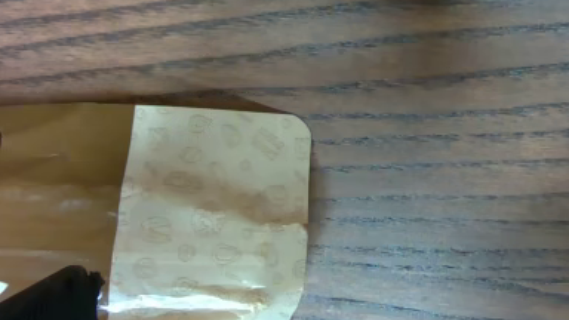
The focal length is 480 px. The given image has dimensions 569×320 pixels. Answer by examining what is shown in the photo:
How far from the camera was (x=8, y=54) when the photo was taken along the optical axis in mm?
141

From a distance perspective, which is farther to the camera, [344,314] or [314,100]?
[344,314]

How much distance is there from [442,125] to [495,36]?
0.083 ft

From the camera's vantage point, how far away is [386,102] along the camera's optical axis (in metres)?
0.119

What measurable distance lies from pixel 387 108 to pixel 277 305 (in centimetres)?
5.9

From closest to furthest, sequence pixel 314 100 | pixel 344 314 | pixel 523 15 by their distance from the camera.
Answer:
pixel 523 15
pixel 314 100
pixel 344 314

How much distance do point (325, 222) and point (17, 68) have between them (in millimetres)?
96

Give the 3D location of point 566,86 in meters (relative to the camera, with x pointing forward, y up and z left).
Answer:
(0.106, 0.017, -0.067)

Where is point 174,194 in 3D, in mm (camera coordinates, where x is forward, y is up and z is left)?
(125, -8, 27)

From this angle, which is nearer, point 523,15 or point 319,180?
point 523,15

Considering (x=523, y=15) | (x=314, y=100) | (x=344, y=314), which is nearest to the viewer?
(x=523, y=15)

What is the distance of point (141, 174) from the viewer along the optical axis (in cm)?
12.6

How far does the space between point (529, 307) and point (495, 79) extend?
0.215 feet

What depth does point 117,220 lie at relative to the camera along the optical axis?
125 millimetres

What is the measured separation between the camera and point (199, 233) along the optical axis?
124mm

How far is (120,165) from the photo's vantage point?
128 millimetres

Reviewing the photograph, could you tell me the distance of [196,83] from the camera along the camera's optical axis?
0.130 metres

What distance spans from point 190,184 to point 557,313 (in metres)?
0.105

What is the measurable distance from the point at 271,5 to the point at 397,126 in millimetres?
44

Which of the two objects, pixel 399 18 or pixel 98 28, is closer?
pixel 399 18

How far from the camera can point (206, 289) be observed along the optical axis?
0.410 feet

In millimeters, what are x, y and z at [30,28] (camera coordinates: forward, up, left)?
(137, 36, 68)

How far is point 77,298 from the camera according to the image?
0.097 meters
